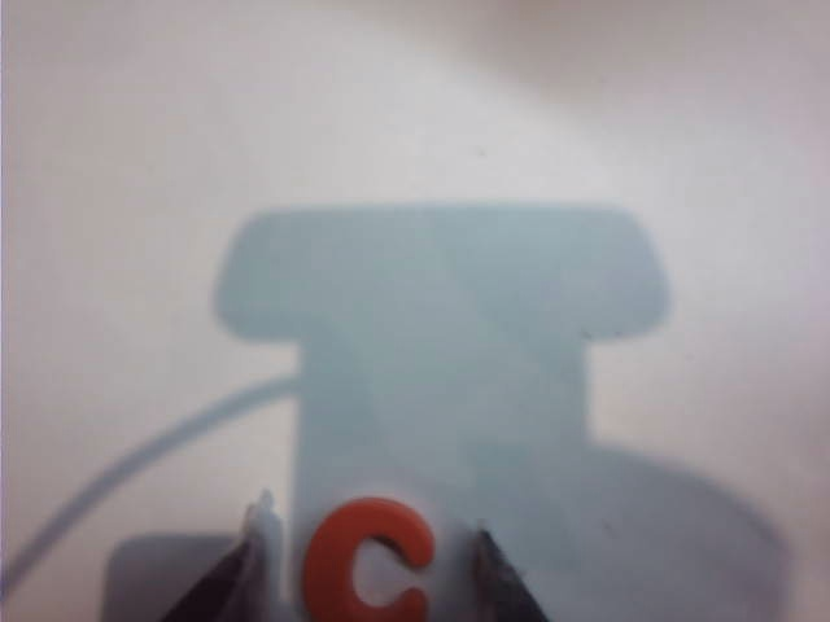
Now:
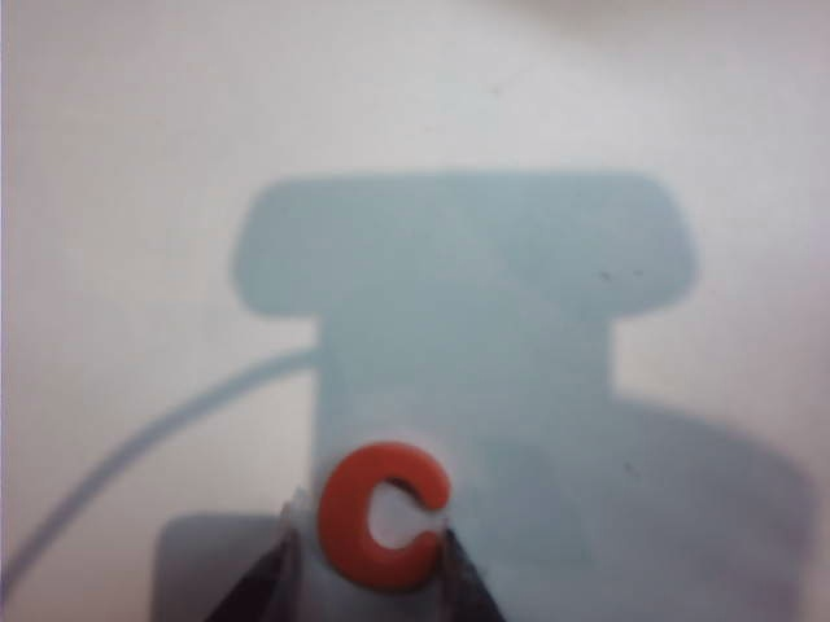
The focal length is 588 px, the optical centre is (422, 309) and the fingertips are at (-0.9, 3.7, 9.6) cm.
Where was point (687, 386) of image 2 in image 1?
[662, 437]
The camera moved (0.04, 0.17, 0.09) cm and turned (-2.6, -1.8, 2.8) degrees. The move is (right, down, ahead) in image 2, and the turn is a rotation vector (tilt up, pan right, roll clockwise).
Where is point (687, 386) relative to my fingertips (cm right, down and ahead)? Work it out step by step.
Same point in image 1: (662, 437)
Lens distortion: small, but the point shifts too little to triangulate reliably
Estimated depth ≈ 9.8 cm
Right of the camera = (x − centre x) × depth / focal length = (687 − 422) × 9.8 / 588 = 4.4 cm
Down from the camera = (y − centre y) × depth / focal length = (386 − 309) × 9.8 / 588 = 1.3 cm
Offset = (right, down, depth) − fingertips = (4.4, 1.3, 9.8) − (-0.9, 3.7, 9.6) = (5.3, -2.4, 0.2) cm
Would closing now pinch that exact spot? no
